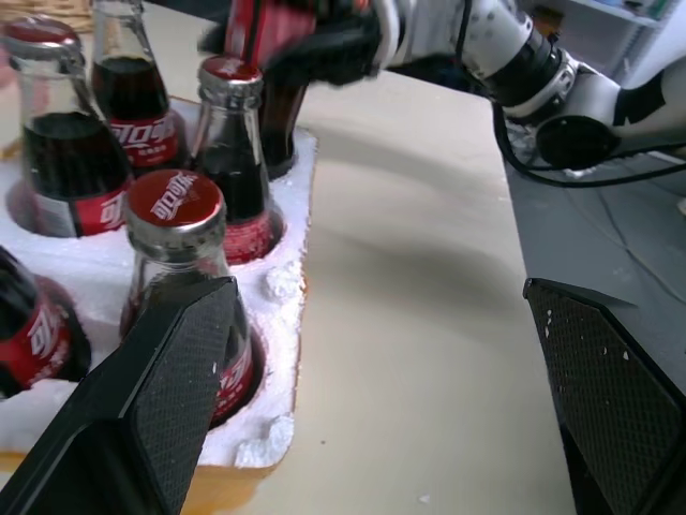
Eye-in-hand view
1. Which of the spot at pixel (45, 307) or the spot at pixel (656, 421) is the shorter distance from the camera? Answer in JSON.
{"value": "spot at pixel (656, 421)"}
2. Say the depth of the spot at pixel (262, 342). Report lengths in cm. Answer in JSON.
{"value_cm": 19.5}
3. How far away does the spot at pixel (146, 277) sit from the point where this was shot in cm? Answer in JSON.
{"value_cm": 13.3}
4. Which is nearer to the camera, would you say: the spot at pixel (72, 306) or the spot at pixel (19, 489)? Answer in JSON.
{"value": "spot at pixel (19, 489)"}
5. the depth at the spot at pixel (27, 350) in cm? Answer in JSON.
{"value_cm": 15.1}
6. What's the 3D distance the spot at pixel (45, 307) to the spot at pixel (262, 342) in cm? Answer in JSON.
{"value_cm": 8.7}
